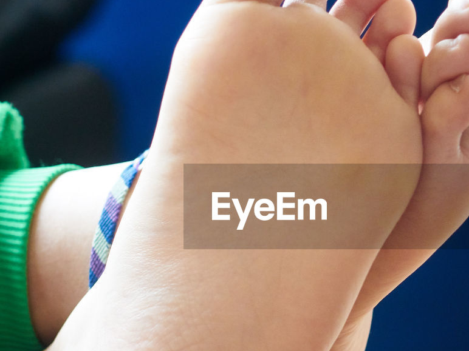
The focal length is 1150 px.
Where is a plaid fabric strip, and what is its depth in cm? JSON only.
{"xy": [111, 219], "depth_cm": 38.3}
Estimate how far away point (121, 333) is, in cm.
33.4
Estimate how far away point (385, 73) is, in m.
0.345
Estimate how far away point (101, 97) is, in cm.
56.6
